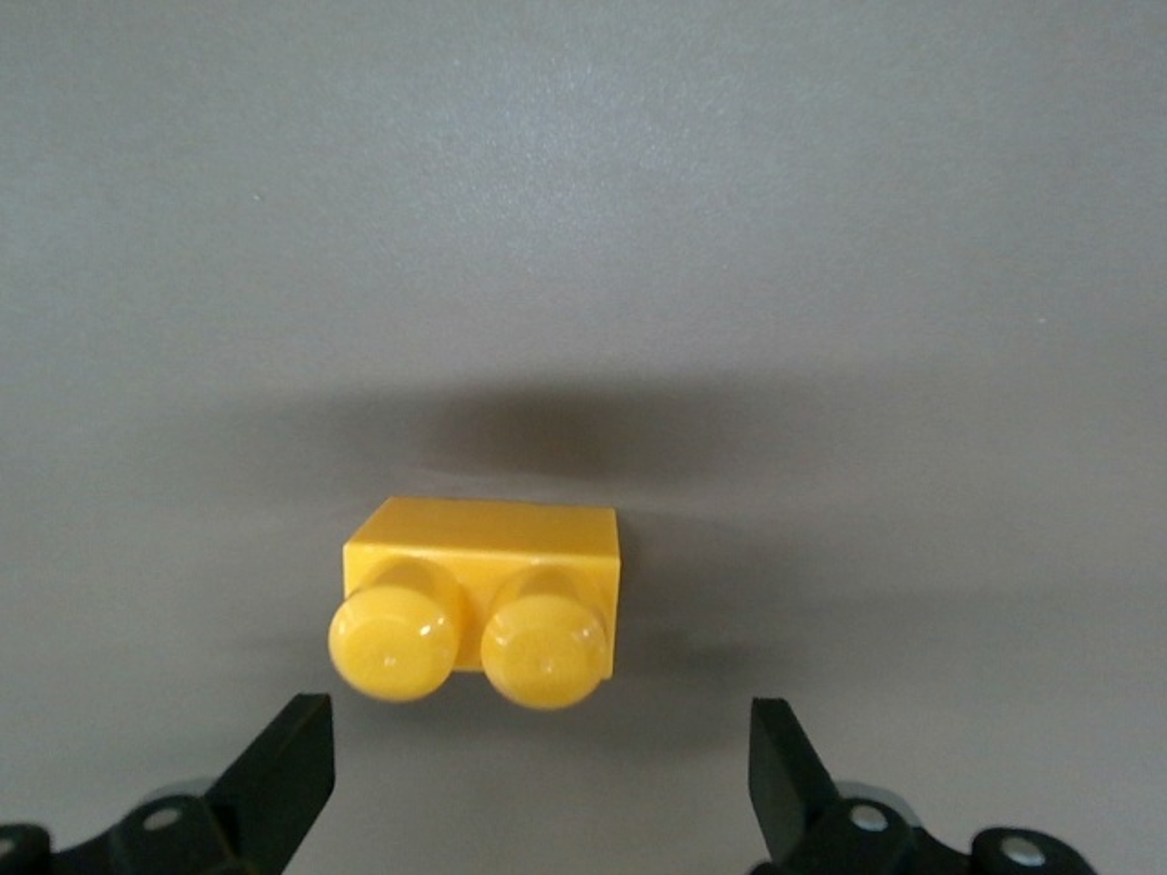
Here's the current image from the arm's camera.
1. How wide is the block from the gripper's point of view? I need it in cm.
6 centimeters
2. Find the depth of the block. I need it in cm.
16 centimeters
